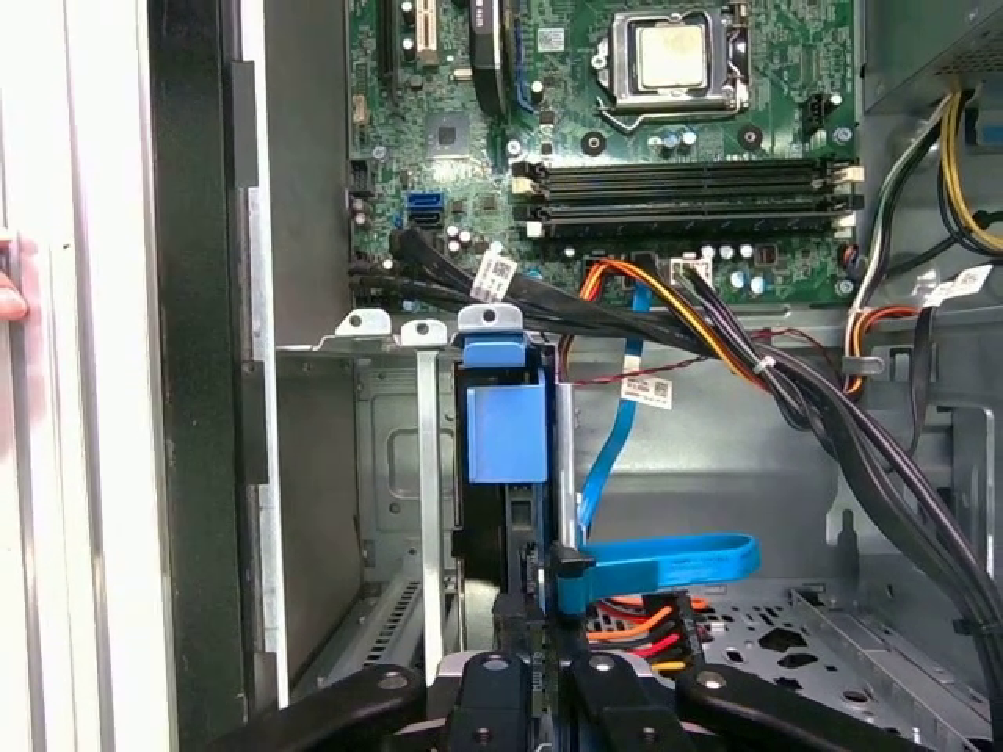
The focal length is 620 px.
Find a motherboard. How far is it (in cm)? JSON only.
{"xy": [552, 133], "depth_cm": 30.3}
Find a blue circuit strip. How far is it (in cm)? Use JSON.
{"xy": [611, 450], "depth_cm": 26.1}
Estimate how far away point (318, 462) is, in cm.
26.0
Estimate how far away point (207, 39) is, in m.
0.152
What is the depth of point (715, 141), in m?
0.299
